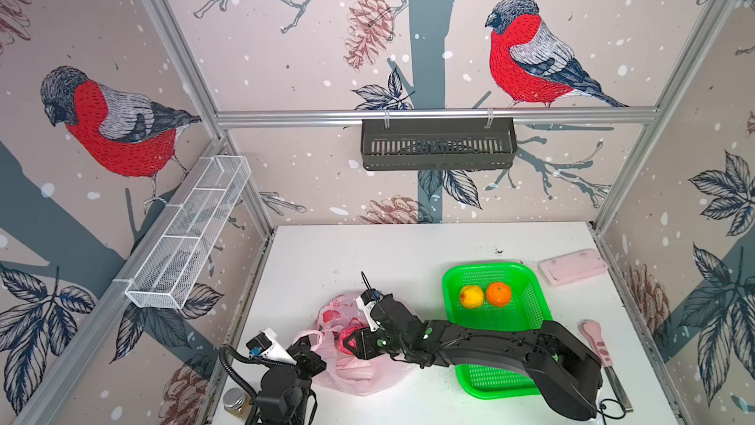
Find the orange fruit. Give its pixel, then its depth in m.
(498, 293), 0.987 m
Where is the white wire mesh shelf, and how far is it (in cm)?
(165, 272), 72.2 cm
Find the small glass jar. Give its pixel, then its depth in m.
(237, 397), 0.750 m
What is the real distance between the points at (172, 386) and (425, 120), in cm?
90.4
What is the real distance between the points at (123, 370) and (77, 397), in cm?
10.1
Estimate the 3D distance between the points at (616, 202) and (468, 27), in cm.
76.0
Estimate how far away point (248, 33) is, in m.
0.823
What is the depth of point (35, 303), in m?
0.525
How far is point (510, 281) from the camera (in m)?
1.019
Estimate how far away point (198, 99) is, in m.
0.902
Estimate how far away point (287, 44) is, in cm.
86.0
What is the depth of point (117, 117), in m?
0.681
